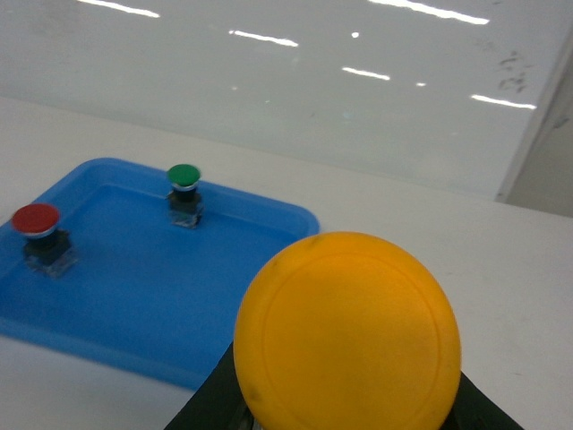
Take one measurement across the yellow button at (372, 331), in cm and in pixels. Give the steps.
True size ≈ 4.2 cm
Endpoints: (235, 331), (458, 331)
Apparent size = 458 - 235 = 223 px
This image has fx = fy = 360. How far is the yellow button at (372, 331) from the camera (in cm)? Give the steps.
Depth = focal length · true size / apparent size = 360 · 4.2 / 223 = 6.8 cm
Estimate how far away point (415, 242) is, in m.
0.51
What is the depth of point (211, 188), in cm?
46.9
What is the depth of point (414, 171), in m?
0.63
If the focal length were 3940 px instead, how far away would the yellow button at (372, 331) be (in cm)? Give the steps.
Depth = focal length · true size / apparent size = 3940 · 4.2 / 223 = 74.2 cm
